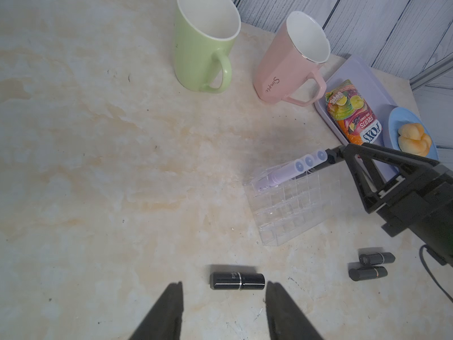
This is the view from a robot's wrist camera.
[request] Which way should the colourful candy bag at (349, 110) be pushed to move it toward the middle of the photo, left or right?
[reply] left
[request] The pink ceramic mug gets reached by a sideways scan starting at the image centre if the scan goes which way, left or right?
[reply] right
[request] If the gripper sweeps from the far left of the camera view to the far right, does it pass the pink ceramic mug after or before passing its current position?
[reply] after
